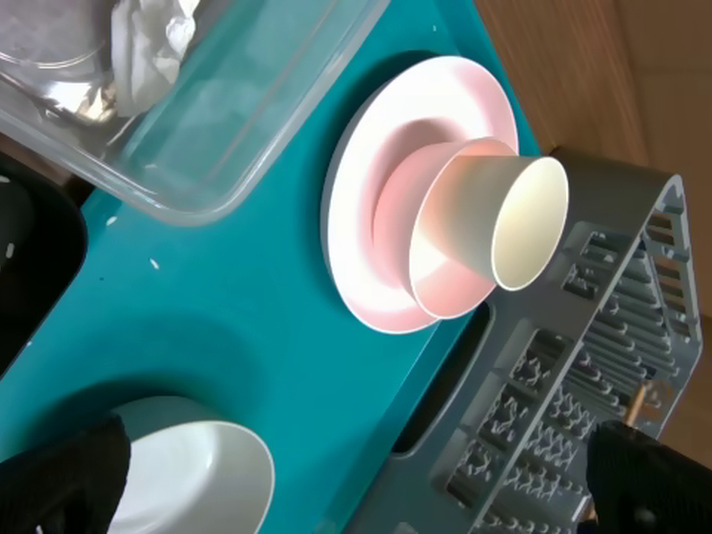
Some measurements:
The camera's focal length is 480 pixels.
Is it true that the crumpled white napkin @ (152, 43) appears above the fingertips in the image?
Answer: yes
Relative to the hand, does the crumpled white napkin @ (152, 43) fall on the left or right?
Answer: left
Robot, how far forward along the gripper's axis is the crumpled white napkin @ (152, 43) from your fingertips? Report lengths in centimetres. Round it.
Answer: about 12 cm
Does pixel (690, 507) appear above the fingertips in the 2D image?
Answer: no
